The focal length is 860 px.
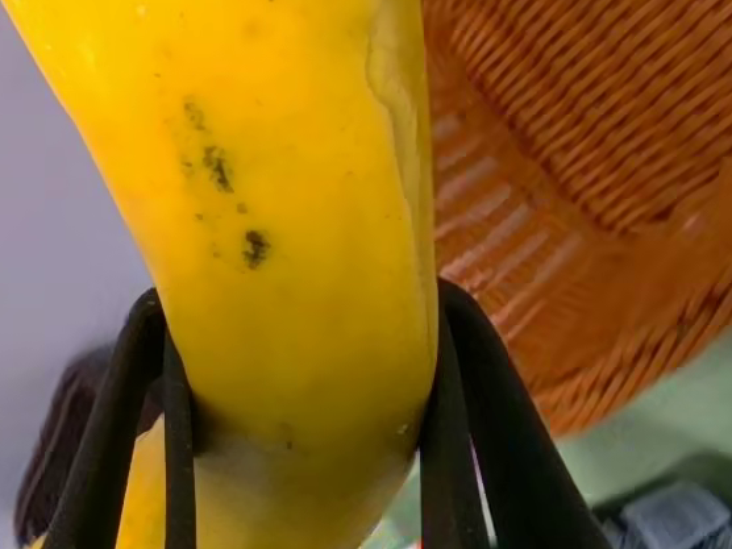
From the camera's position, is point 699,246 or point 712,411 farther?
point 712,411

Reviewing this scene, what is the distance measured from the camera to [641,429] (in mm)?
362

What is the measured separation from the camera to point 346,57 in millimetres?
78

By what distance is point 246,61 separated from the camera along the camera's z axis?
0.247 ft

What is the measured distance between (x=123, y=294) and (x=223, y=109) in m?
0.468

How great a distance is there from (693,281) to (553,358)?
0.187ft

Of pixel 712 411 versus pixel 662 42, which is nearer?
pixel 662 42

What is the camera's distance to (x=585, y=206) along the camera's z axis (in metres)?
0.341

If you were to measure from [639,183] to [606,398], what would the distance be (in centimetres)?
9.6

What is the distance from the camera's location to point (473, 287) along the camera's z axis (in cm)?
32.1

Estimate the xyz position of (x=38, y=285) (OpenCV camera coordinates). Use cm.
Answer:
(-18.8, 0.5, 47.0)

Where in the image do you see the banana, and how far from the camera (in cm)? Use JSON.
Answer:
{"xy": [266, 153], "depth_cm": 8.0}

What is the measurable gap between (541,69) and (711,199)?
82 mm

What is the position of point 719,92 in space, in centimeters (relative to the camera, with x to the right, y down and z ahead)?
(11.3, -5.8, 30.7)

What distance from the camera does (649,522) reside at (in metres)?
0.296

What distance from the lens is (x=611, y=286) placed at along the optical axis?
0.311 m

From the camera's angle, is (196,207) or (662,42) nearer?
(196,207)

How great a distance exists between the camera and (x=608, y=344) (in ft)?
0.883
